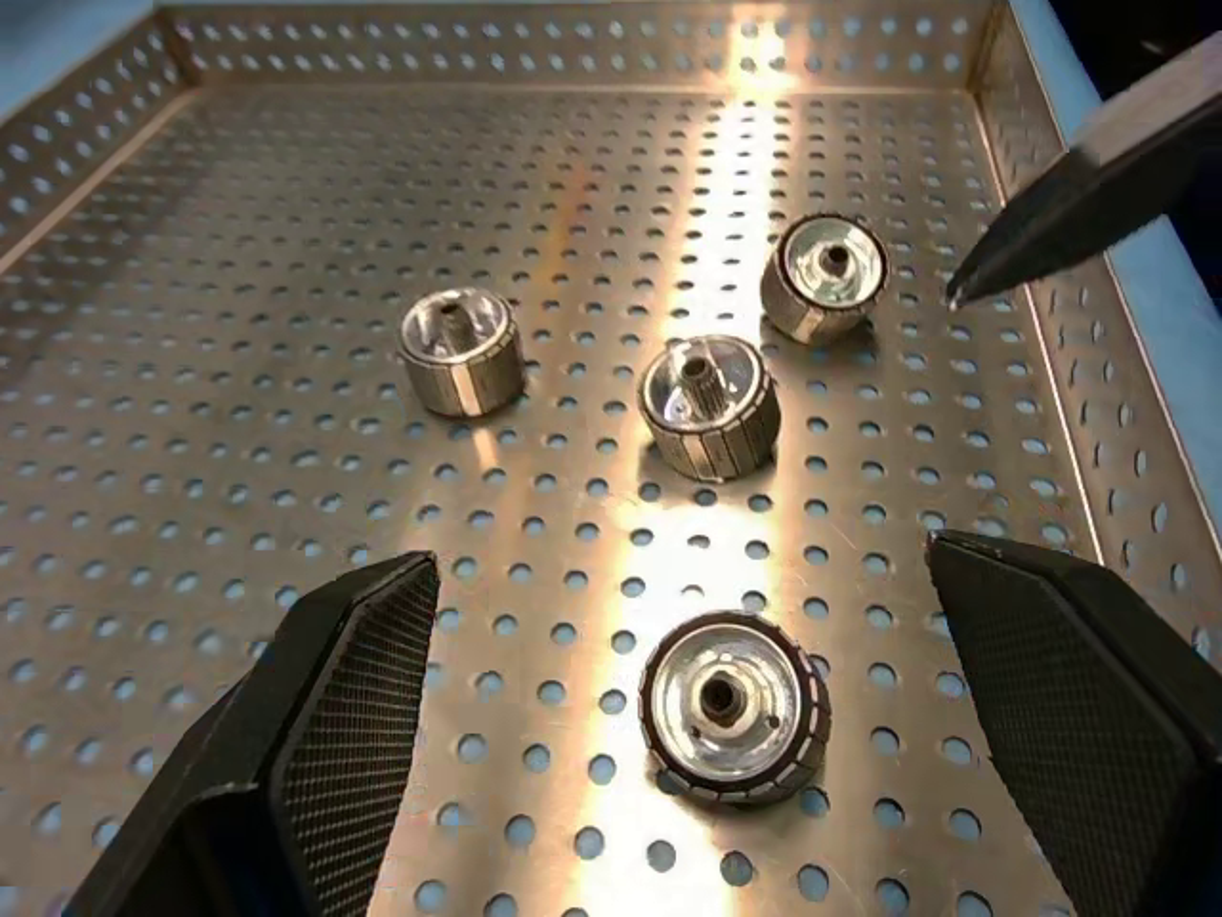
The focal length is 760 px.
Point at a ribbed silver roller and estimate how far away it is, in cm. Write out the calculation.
Pixel: (707, 396)
Endpoints: (682, 343), (743, 472)
Size in pixels = √((743 - 682)² + (472 - 343)²) = 143 px
True size ≈ 4.3 cm
Distance from the camera = focal length · true size / size in pixels = 760 · 4.3 / 143 = 22.9 cm
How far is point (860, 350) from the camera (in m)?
0.26
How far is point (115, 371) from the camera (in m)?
0.28
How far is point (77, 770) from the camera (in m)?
0.19
